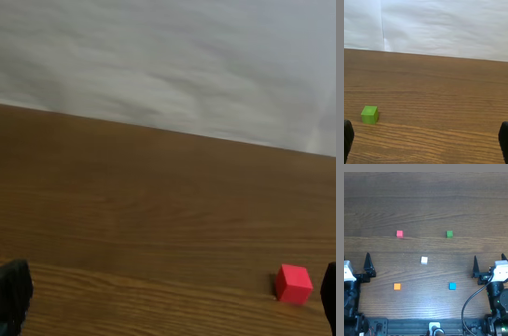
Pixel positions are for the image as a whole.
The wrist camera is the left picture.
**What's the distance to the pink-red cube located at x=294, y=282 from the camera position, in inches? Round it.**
12 in

